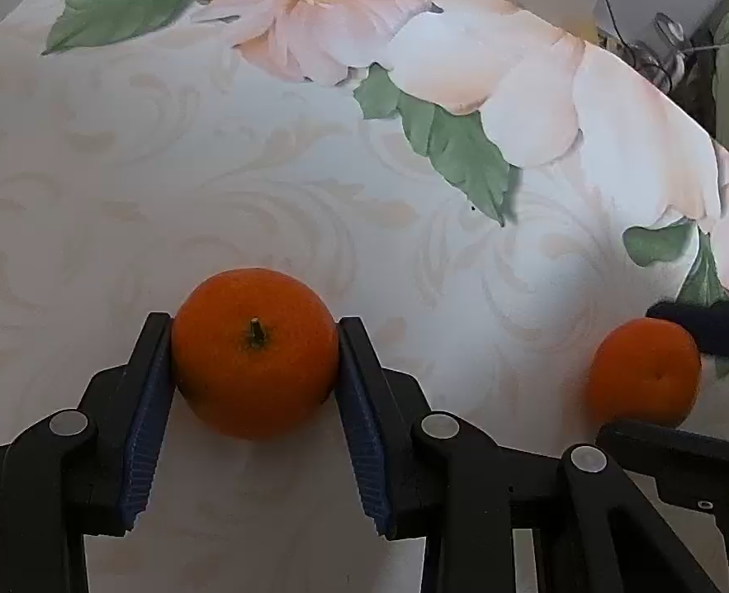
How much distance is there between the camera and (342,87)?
0.160 m

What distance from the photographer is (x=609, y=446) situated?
0.402ft

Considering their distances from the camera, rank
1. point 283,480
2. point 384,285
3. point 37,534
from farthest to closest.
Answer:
point 384,285
point 283,480
point 37,534

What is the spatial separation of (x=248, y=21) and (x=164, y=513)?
0.162 meters

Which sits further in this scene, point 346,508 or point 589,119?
point 589,119

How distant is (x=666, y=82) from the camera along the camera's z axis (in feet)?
3.287

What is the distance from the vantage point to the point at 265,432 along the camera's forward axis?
10.7 centimetres

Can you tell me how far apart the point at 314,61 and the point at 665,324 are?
5.61 inches

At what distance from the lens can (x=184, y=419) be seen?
12.0 cm

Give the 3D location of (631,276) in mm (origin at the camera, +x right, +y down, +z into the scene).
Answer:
(96, -3, 164)

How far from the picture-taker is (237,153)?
144 millimetres

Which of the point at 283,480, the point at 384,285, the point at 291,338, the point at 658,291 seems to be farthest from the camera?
the point at 658,291

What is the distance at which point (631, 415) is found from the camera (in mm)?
125

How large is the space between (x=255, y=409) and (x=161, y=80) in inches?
4.44

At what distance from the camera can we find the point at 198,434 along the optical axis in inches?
4.73

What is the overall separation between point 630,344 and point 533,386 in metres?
0.031

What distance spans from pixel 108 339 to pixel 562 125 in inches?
6.71

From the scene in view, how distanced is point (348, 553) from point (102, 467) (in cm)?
7.4

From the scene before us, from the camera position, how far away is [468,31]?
178 mm

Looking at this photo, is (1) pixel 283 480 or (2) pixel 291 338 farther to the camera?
(1) pixel 283 480

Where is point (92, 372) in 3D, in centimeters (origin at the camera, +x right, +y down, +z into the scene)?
(-6.8, 2.2, 11.7)

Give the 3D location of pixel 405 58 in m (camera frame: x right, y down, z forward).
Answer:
(0.018, -0.085, 0.169)

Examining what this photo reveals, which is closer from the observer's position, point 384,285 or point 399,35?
point 384,285
